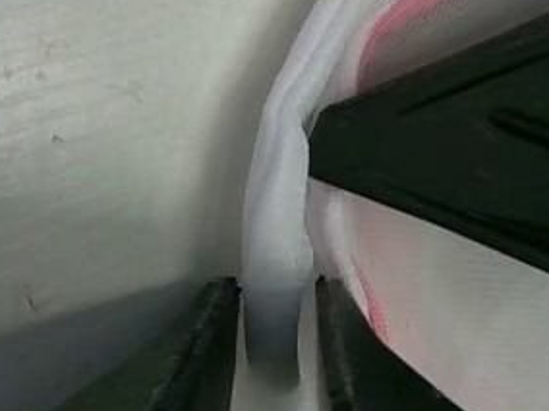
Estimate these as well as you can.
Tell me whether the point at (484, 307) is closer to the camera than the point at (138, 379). No
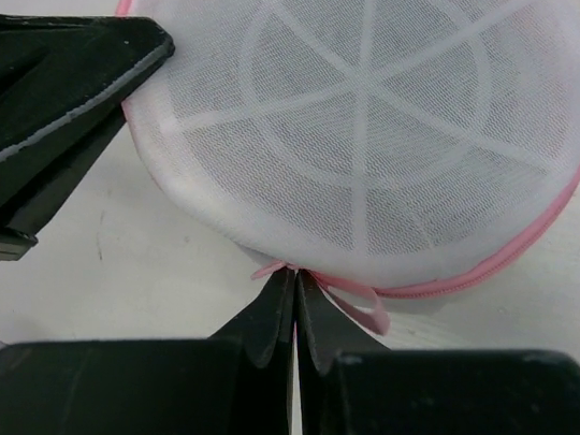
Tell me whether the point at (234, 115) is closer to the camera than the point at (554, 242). Yes
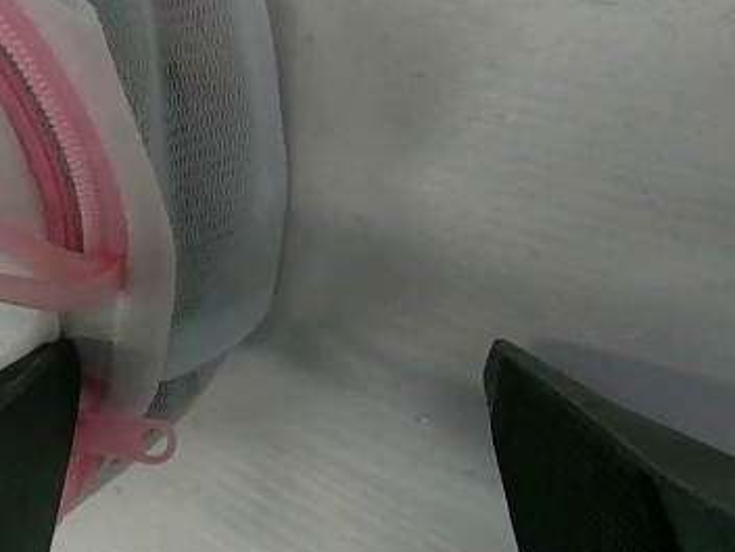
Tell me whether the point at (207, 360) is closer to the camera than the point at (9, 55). No
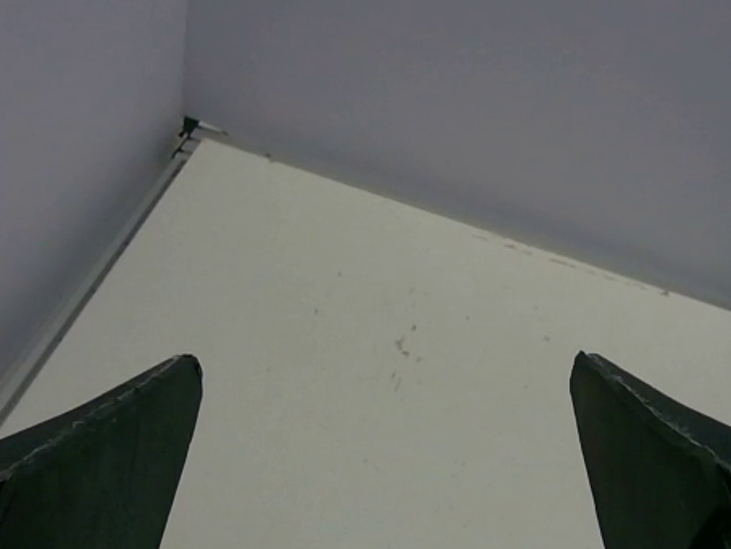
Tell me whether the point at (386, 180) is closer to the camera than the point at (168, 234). No
